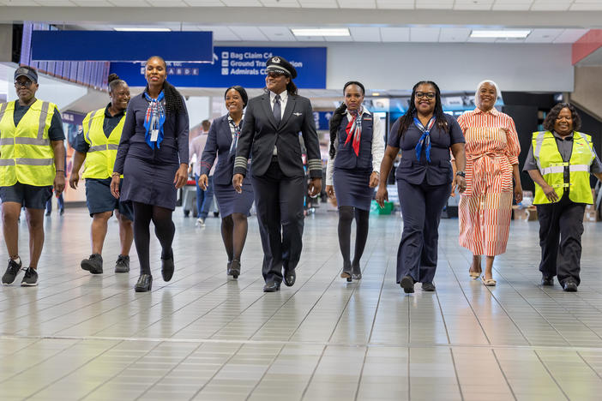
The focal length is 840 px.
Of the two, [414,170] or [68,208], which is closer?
[414,170]

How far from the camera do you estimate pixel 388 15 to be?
13.8m

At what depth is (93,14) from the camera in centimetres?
1407

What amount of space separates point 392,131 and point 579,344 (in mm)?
2433

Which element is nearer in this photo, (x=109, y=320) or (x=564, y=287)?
(x=109, y=320)

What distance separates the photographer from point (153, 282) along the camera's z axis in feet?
22.0

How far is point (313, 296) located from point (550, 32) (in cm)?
1357

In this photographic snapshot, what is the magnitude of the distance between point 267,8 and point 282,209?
8.54 meters

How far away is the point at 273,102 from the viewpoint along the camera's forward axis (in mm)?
5988

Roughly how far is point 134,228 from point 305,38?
1345cm

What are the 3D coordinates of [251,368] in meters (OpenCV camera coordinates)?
(-0.21, 0.71, 3.56)

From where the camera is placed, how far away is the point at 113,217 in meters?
19.0

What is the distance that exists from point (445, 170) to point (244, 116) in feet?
4.93

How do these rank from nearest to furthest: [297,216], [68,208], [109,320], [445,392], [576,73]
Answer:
1. [445,392]
2. [109,320]
3. [297,216]
4. [576,73]
5. [68,208]

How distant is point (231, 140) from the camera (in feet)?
23.5

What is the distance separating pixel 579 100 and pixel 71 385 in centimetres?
1788

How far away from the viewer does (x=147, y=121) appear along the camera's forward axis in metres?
5.88

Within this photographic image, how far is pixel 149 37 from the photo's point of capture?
14.8 metres

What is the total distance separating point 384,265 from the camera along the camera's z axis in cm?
838

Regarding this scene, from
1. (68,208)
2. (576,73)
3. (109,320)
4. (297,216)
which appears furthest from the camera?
(68,208)

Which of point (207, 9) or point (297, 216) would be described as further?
point (207, 9)

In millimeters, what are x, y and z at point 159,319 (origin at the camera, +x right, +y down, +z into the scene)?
(-812, 683, 4832)

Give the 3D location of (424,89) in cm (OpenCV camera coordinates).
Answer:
(91, -81, 615)
